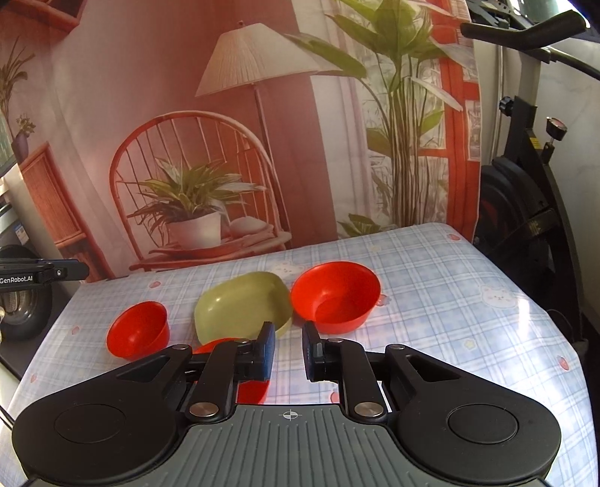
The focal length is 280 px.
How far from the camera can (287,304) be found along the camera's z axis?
0.405 meters

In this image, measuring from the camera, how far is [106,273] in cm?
74.1

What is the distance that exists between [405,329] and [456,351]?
0.254 ft

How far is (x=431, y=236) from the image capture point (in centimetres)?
48.8

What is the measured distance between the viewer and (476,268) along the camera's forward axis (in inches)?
15.53

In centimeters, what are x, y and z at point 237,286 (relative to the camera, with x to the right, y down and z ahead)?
(-8.4, 4.0, 46.6)

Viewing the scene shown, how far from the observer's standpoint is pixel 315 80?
0.461 meters

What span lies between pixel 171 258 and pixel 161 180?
0.225 metres

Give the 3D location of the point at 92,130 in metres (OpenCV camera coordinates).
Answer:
(-0.463, -0.313, 0.491)

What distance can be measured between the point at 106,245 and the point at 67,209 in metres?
0.168

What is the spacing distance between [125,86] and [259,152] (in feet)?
1.136

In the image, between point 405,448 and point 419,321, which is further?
point 419,321

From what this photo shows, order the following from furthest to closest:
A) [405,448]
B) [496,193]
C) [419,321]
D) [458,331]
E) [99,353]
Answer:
1. [496,193]
2. [99,353]
3. [419,321]
4. [458,331]
5. [405,448]

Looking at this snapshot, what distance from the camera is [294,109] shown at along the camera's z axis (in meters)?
0.498

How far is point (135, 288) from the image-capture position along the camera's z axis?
0.575 meters

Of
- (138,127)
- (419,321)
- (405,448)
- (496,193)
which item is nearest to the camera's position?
(405,448)

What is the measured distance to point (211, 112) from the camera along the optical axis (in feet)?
1.629

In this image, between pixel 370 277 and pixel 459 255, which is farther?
pixel 459 255

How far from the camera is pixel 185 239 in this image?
0.678 m

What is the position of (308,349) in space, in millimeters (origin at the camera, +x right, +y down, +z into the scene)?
(8, 32, 100)

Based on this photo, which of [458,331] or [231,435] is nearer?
[231,435]

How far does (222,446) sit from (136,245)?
76.9 centimetres

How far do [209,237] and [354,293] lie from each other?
41.0cm
